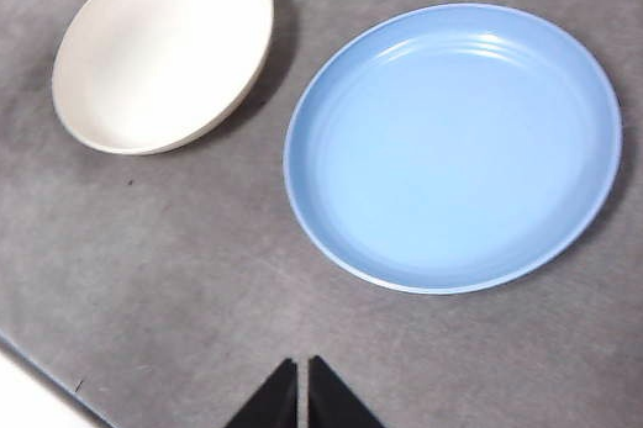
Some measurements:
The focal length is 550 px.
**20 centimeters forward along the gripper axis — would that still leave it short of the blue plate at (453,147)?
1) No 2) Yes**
2) Yes

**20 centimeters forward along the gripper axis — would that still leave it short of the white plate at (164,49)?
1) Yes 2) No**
1) Yes

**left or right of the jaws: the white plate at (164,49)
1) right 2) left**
2) left

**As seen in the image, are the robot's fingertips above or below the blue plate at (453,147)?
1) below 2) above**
1) below

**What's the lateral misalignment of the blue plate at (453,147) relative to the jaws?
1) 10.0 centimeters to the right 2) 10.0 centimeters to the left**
1) 10.0 centimeters to the right

